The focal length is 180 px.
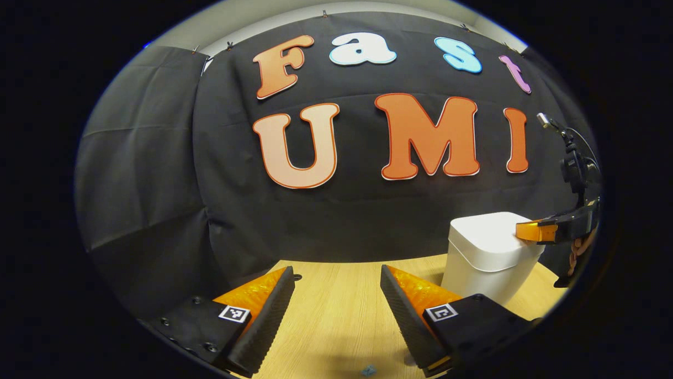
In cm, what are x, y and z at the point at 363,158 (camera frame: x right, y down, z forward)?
(8.9, -11.7, 58.1)

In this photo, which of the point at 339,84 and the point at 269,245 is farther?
the point at 269,245

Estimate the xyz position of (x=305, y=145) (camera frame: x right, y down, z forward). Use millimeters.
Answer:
(-110, -177, 595)

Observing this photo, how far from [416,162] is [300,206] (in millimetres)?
458

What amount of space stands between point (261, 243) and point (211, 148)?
52.4 centimetres

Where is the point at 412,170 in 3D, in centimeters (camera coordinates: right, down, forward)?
(25.6, -7.3, 55.2)

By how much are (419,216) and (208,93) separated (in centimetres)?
107.1

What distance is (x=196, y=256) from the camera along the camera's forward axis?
0.508 meters

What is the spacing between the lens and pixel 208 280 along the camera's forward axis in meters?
0.527

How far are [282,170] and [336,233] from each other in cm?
34.0

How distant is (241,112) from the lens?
0.616 m

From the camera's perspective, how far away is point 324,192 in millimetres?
635

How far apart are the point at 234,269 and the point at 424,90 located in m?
1.151

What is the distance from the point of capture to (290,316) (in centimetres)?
38.3

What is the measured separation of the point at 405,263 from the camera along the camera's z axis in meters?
0.621

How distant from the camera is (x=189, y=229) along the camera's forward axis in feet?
1.697

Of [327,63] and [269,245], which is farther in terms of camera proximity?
[269,245]

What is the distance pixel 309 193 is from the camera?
2.119 feet

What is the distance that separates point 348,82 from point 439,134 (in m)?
0.370

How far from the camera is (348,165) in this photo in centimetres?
59.5
